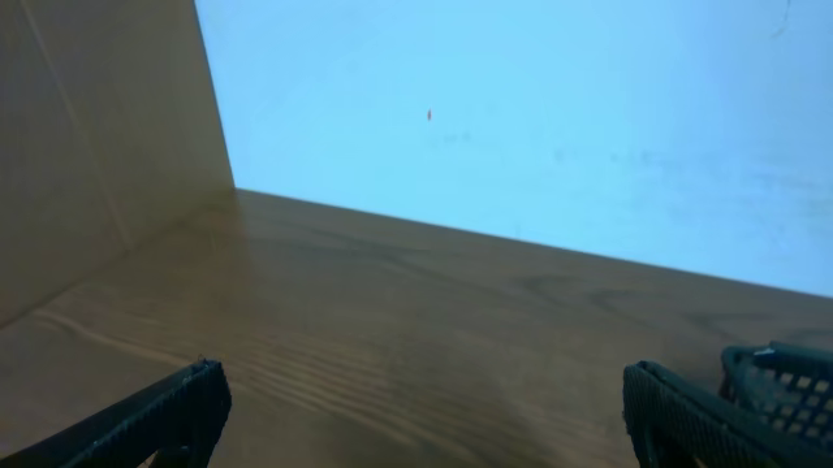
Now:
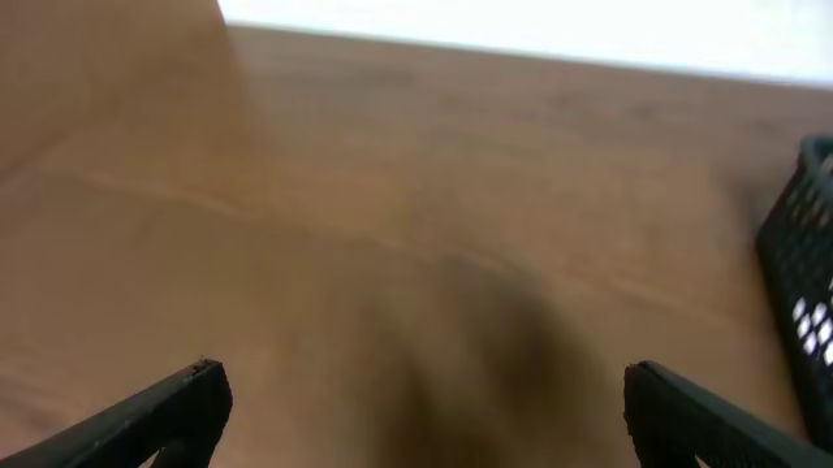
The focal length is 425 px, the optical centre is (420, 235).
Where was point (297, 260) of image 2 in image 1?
[273, 435]
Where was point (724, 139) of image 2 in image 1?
[668, 329]
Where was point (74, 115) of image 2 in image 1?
[81, 264]
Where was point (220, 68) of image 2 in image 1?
[225, 228]
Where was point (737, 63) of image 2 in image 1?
[674, 259]
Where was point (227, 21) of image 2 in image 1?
[237, 186]
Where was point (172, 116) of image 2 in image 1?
[173, 272]
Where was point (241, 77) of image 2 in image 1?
[242, 238]
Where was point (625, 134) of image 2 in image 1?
[582, 319]
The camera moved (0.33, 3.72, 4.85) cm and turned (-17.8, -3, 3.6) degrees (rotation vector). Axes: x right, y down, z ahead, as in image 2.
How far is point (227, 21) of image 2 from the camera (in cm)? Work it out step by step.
Match in image 1: (237, 186)
Lens distortion: small
Corrected for the turn = (237, 186) rotated by (17.8, 3, -3.6) degrees = (242, 58)
Shift in y = 58 − 21 = 37 px
Pixels from centre = 58 − 235 = -177 px
Depth = (focal length × move down − pixels from centre × move ahead) ÷ shift = (425 × 3.72 − (-177) × 4.85) ÷ 37 = (1581 − (-858.45)) ÷ 37 = 2439.45 ÷ 37 = 65.9 cm
